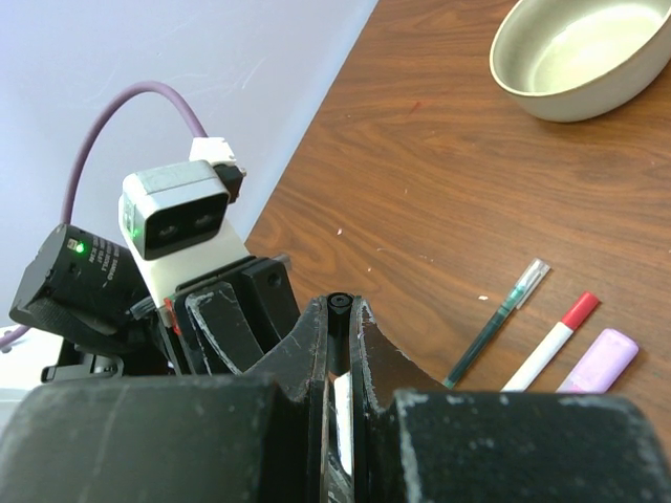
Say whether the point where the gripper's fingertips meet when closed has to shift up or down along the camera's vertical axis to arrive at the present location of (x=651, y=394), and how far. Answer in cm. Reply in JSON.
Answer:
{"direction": "down", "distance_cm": 7.2}

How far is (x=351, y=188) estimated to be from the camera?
570 mm

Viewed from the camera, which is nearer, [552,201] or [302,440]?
[302,440]

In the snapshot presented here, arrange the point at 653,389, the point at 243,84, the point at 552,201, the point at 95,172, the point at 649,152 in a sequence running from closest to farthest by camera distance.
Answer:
the point at 653,389, the point at 649,152, the point at 552,201, the point at 95,172, the point at 243,84

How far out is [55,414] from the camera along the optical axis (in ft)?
0.107

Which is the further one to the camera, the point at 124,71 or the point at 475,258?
the point at 124,71

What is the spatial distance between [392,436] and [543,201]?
376 mm

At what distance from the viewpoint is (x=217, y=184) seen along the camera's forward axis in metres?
0.193

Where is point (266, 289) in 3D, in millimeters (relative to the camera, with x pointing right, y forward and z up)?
(-41, 220, -17)

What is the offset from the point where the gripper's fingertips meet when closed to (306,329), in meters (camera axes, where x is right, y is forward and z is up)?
(-0.009, -0.039, -0.001)

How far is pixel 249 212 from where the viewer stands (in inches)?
29.34

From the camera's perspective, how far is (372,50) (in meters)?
0.662

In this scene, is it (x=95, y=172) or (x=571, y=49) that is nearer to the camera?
(x=571, y=49)

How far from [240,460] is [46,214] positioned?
0.698 meters

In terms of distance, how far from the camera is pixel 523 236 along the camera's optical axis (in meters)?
0.368

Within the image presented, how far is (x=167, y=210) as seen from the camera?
0.179 meters

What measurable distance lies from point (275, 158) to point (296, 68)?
15.7 cm

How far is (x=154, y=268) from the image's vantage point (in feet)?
0.669

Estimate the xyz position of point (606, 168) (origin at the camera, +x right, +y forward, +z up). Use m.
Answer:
(0.218, 0.338, 0.074)

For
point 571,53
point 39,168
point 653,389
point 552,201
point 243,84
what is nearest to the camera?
point 653,389

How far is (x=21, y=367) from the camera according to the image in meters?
0.289

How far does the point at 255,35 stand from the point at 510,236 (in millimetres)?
527

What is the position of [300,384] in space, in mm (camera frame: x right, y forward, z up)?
(-8, 74, -23)

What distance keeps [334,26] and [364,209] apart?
390 millimetres

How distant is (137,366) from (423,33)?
560 millimetres

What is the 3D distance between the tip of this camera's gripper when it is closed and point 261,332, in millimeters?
90

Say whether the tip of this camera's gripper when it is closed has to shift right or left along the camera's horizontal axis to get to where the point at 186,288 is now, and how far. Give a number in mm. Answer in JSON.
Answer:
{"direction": "left", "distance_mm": 78}
